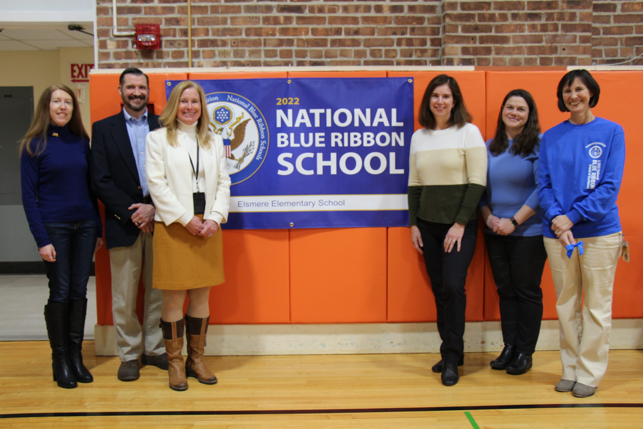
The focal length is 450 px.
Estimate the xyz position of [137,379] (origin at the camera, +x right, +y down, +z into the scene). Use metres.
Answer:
(-1.10, 0.98, 2.68)

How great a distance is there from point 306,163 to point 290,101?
1.38 ft

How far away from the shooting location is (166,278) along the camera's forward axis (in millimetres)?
2441

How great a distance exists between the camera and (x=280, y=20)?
375cm

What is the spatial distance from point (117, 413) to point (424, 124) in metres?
2.31

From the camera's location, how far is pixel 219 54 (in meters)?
3.76

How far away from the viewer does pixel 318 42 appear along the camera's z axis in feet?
12.4

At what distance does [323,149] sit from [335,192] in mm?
293

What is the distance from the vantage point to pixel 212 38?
3.75 meters

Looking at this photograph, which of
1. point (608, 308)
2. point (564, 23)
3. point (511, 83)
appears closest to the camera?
point (608, 308)

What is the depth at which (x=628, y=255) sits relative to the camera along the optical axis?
257cm

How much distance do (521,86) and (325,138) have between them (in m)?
1.34

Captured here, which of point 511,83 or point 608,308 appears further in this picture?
point 511,83

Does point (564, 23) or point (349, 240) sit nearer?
point (349, 240)

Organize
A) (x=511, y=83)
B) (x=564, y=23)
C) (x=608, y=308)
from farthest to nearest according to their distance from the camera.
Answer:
(x=564, y=23) > (x=511, y=83) > (x=608, y=308)

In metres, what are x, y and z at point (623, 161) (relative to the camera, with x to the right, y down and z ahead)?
(1.56, -0.27, 2.32)

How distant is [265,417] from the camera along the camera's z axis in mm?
2219

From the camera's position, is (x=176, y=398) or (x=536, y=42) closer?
(x=176, y=398)

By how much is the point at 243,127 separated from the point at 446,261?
1.53 m

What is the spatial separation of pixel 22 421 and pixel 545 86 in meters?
3.55

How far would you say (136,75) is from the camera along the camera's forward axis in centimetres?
264

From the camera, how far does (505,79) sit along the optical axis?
2949 millimetres

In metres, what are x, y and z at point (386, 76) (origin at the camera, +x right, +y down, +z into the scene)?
(0.43, -0.91, 2.96)
